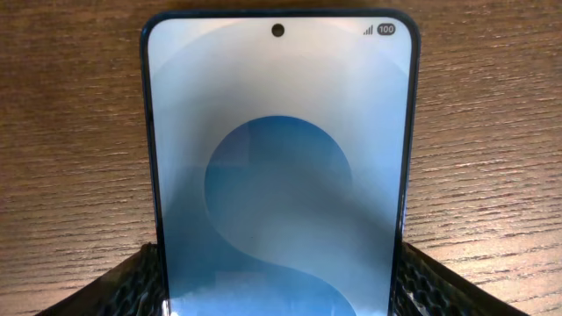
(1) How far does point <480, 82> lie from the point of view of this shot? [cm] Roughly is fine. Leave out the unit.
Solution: 9
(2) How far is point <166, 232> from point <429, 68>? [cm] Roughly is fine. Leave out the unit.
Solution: 10
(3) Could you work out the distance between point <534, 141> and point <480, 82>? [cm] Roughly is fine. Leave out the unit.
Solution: 3
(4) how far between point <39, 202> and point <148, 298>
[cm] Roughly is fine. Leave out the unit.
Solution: 5
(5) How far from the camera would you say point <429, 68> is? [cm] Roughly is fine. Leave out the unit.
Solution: 9
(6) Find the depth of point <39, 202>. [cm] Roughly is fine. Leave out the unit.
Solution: 10
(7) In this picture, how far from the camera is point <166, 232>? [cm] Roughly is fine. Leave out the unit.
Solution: 8
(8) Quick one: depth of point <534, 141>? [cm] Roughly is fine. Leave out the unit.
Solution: 9
